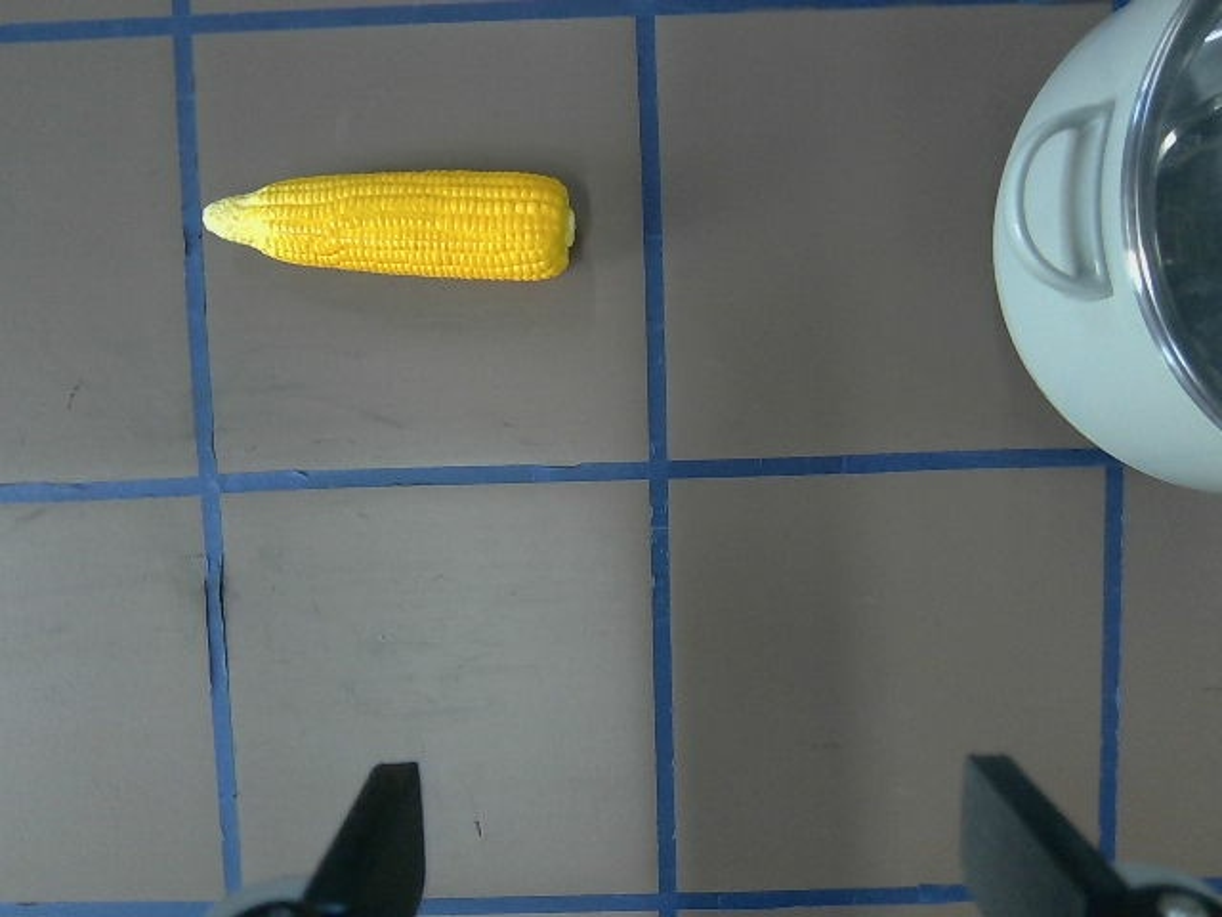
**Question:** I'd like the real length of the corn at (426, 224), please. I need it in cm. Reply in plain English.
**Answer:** The overall length of the corn at (426, 224) works out to 18.4 centimeters.

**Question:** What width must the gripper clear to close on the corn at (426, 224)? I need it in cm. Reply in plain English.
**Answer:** The real-world width of the corn at (426, 224) is close to 4.7 centimeters.

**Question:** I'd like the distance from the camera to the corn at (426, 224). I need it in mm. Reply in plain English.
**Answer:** The distance between the lens and the corn at (426, 224) is 416 millimeters.

